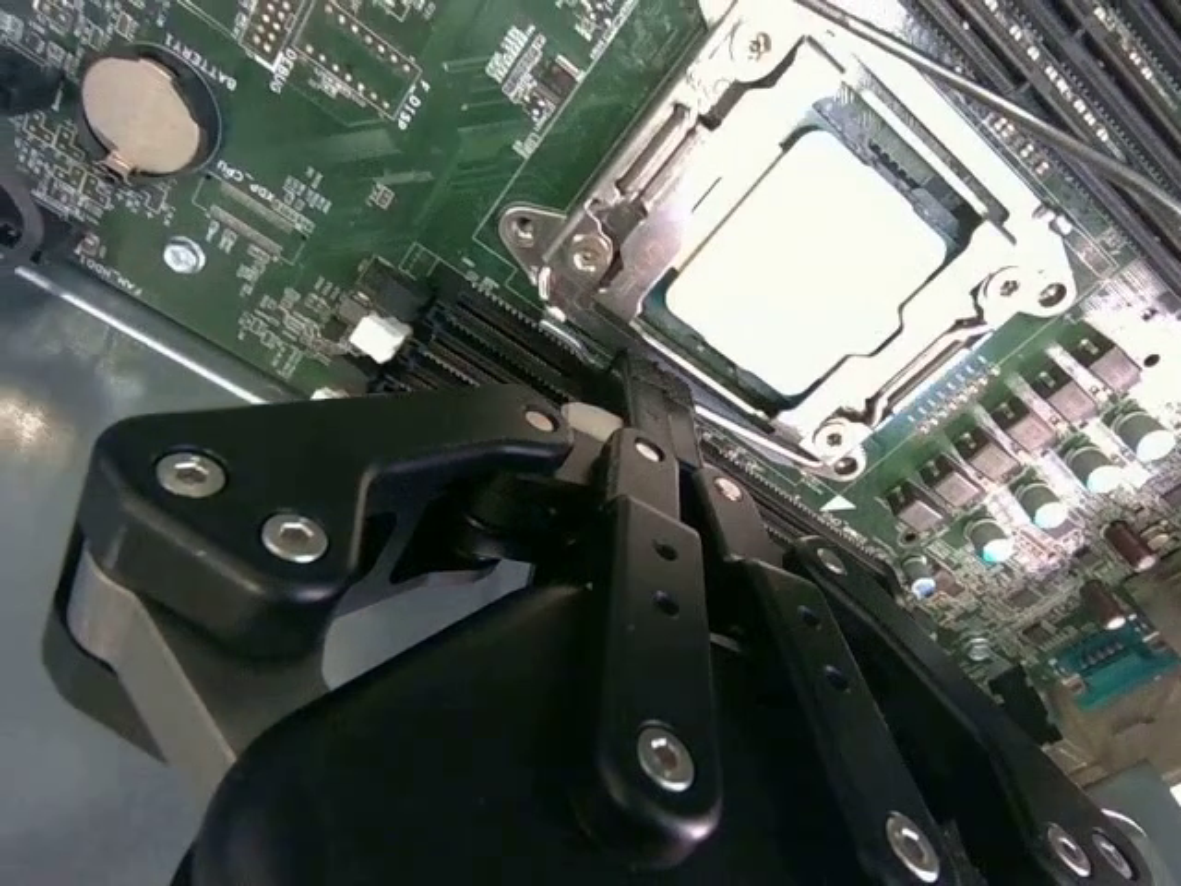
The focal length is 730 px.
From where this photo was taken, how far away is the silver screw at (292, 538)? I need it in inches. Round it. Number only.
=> 3
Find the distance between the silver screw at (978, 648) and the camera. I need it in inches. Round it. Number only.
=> 8
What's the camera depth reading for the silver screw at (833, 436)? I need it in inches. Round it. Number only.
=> 7
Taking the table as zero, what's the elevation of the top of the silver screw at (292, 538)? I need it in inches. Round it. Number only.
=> 3
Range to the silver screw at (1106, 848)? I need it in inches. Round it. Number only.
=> 3
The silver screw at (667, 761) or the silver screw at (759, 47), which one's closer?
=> silver screw at (667, 761)
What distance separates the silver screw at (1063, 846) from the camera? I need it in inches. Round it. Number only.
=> 3
